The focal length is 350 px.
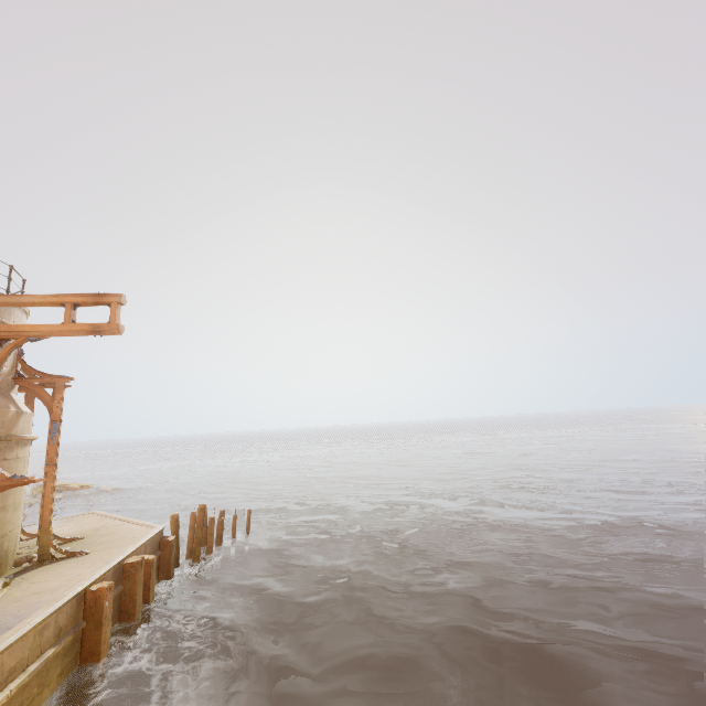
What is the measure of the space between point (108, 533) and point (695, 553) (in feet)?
69.8

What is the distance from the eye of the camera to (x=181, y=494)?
3291 cm

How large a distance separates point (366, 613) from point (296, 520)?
469 inches

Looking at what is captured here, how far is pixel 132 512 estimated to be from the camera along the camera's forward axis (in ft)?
87.1

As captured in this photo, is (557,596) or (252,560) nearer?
(557,596)

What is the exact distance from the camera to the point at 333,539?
1739cm

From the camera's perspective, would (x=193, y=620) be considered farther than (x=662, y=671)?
Yes

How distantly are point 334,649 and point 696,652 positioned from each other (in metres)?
8.36

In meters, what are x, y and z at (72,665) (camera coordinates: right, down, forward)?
(-5.78, 6.43, 7.26)

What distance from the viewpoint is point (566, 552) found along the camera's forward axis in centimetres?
1416

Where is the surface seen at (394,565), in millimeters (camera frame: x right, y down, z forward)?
(1629, 8361, 13898)

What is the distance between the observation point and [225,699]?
7488mm

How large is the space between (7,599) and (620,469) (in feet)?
132

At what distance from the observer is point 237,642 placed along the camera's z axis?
31.1ft

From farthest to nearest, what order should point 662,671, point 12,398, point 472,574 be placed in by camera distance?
1. point 472,574
2. point 12,398
3. point 662,671

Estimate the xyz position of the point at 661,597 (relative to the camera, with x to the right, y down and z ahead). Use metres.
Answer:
(9.10, 7.21, 10.41)

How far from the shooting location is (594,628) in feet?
30.0

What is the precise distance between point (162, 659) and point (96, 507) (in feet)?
85.6

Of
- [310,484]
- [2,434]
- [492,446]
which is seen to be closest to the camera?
[2,434]

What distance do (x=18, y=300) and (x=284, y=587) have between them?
1181 centimetres

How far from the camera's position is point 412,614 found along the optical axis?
1030cm

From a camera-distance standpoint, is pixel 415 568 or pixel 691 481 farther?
pixel 691 481

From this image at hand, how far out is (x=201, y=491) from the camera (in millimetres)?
34062
